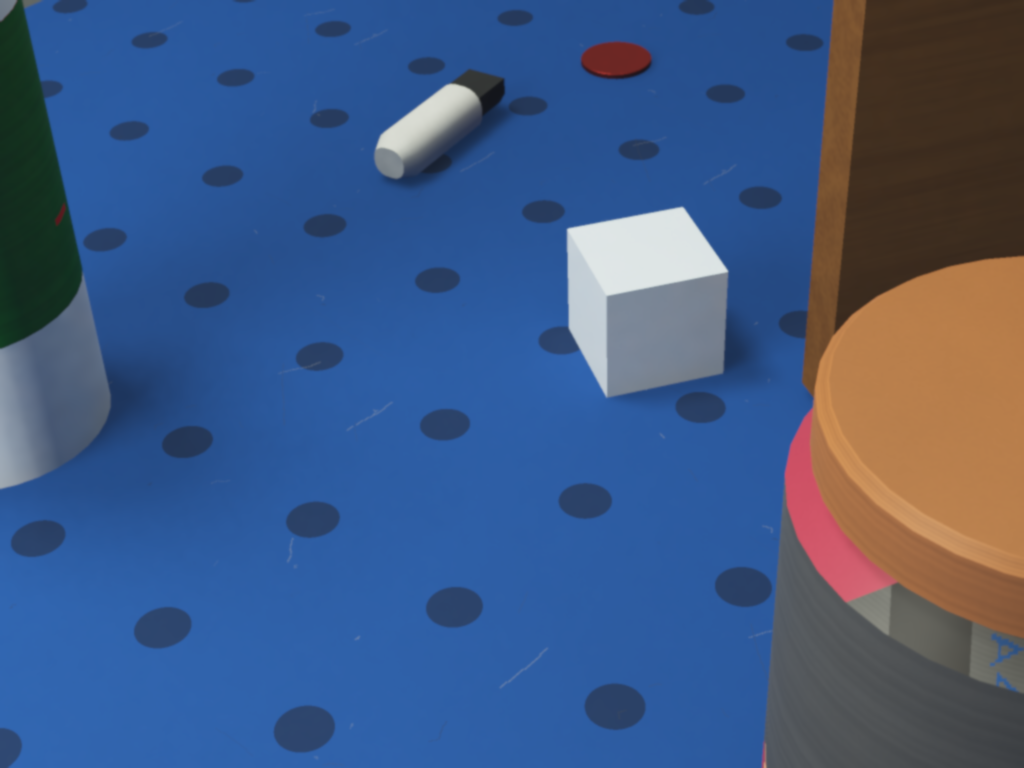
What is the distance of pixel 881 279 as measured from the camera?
416 mm

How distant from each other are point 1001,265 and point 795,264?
7.97 inches

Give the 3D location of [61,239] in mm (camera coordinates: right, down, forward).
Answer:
(-107, -34, 413)

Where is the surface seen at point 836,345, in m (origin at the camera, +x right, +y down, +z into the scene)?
(0.052, -0.006, 0.277)

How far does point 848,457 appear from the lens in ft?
0.842

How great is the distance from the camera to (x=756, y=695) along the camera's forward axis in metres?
0.368

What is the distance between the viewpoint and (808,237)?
505mm

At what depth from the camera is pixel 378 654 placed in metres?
0.381

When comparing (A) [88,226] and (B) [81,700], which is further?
(A) [88,226]

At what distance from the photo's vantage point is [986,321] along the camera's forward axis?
28.0 cm

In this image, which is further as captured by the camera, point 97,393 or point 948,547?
point 97,393

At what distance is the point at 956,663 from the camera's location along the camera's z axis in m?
0.248

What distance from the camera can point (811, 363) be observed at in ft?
1.438

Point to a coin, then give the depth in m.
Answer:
(616, 60), 0.592 m

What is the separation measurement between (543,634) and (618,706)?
2.6 centimetres

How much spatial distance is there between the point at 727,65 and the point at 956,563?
1.224 feet

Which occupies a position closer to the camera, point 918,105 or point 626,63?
point 918,105

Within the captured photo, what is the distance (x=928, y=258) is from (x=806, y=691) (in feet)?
0.542
